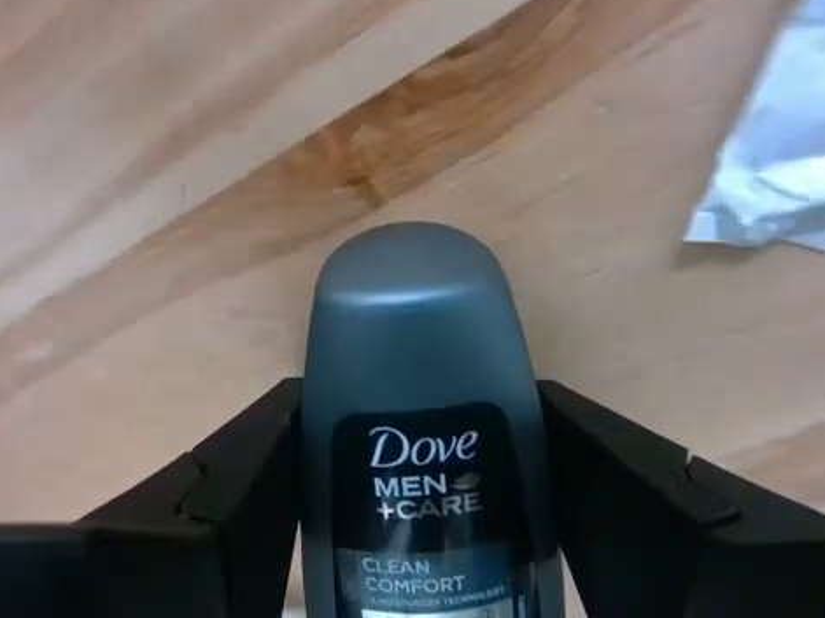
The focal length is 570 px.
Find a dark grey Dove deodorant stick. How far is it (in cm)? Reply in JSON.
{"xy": [428, 533], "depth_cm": 7.7}
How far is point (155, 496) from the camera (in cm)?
6.1
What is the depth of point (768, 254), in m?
0.089
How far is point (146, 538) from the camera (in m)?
0.041
